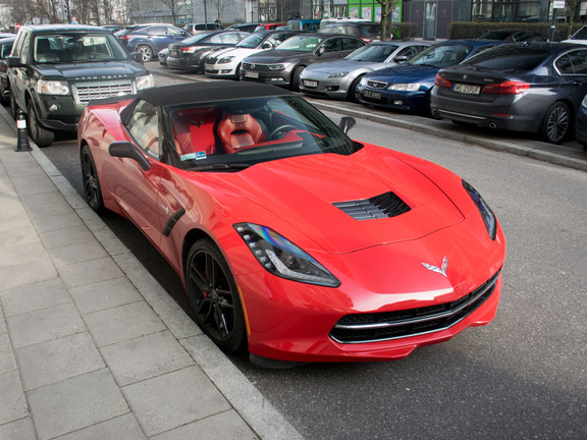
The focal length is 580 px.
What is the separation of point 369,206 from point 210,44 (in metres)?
20.0

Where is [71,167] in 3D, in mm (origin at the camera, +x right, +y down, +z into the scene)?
(-3178, -753, 8319)

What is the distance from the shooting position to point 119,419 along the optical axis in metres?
2.77

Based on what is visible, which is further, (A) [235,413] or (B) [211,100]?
(B) [211,100]

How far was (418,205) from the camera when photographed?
11.9 feet

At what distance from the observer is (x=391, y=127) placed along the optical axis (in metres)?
11.4

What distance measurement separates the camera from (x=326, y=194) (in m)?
3.58

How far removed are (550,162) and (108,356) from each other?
738cm

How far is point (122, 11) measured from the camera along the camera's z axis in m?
77.3

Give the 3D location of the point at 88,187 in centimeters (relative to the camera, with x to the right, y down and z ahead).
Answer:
(-215, -34, 607)

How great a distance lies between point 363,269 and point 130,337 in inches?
59.6

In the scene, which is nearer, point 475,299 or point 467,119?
point 475,299

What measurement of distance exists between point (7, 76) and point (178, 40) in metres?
18.3

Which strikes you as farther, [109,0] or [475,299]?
[109,0]

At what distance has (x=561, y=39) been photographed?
3059 centimetres

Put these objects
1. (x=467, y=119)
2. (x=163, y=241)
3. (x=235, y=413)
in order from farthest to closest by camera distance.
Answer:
(x=467, y=119), (x=163, y=241), (x=235, y=413)

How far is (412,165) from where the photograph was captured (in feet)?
14.2

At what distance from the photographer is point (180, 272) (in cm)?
381

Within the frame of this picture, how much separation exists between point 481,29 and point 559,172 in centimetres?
2997

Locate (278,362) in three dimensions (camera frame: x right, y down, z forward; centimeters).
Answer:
(-8, 76, 311)

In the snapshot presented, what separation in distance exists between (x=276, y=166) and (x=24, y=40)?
27.3 ft

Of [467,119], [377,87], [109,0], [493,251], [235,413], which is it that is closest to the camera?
[235,413]

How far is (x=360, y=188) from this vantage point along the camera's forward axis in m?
3.72
